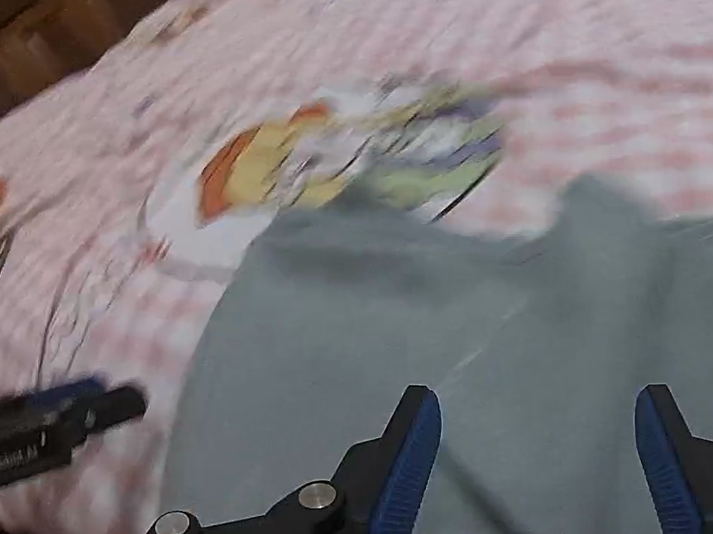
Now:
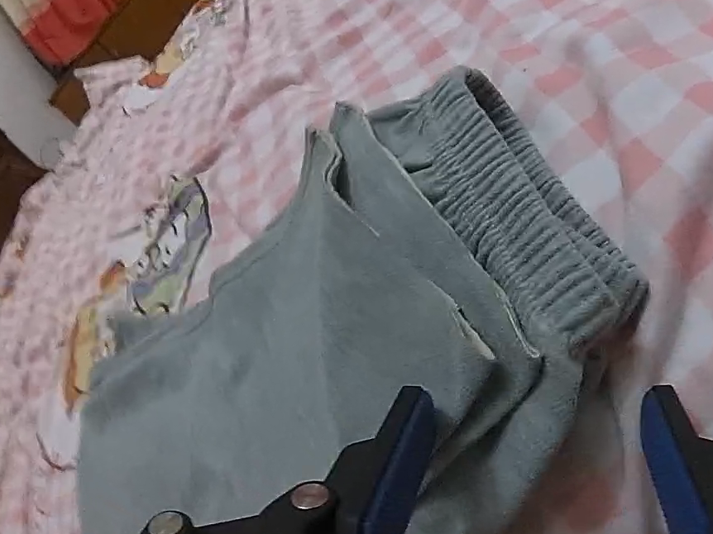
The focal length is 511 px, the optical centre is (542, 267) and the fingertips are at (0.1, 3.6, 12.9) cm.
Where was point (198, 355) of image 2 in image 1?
[479, 290]
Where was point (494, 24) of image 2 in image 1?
out of view
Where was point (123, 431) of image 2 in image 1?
[323, 300]
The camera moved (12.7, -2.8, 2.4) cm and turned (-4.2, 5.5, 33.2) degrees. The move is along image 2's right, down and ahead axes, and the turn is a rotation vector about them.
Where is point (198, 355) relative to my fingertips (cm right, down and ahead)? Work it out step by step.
In image 1: (479, 290)
Lens distortion: too large to triangulate
Depth by eye ≈ 20.7 cm
Right of the camera ≈ -16.9 cm
Down from the camera ≈ 4.3 cm
From the fingertips = (right, down, depth) - fingertips = (-16.9, 4.3, 20.7) - (0.1, 3.6, 12.9) = (-17.0, 0.7, 7.8) cm
If I closed now, would that point be between the fingertips? no
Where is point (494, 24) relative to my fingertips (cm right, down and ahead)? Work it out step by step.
In image 1: out of view, so can't triangulate
Depth by eye ≈ 24.7 cm
Right of the camera ≈ -2.5 cm
Down from the camera ≈ -12.8 cm
From the fingertips = (right, down, depth) - fingertips = (-2.5, -12.8, 24.7) - (0.1, 3.6, 12.9) = (-2.6, -16.4, 11.8) cm
If I closed now, would that point be between the fingertips? no
